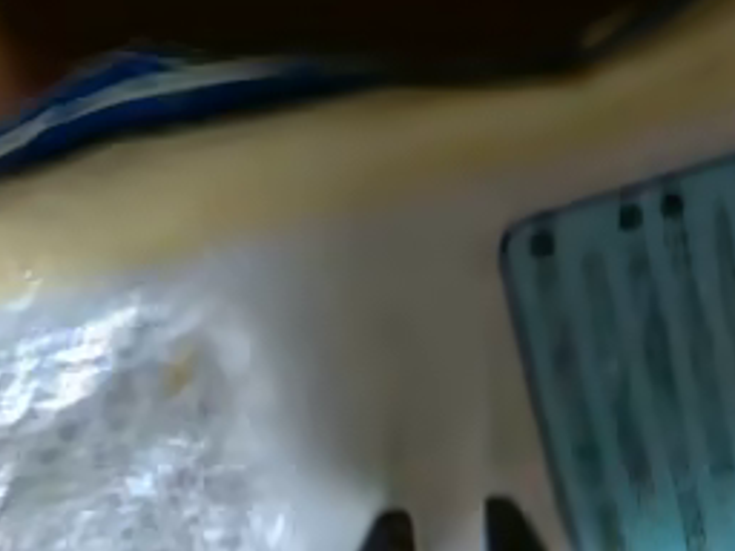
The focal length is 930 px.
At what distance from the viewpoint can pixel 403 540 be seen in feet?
0.282

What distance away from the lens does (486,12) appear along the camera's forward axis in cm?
12.4

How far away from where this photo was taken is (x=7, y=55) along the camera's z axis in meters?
0.138

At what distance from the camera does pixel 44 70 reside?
13.8cm

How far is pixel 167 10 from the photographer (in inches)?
5.17
